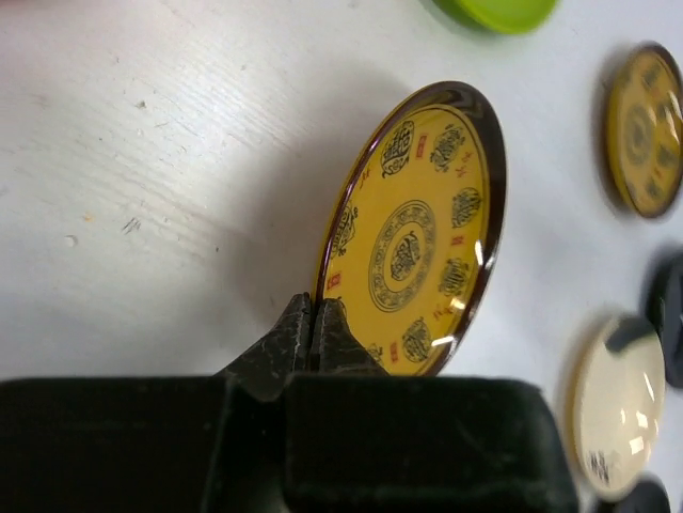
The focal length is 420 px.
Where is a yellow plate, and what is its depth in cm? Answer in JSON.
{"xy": [644, 109], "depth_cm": 37.6}
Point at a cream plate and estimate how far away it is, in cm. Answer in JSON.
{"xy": [620, 384], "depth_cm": 38.2}
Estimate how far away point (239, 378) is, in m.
0.077
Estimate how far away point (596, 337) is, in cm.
35.3
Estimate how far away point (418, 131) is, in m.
0.174
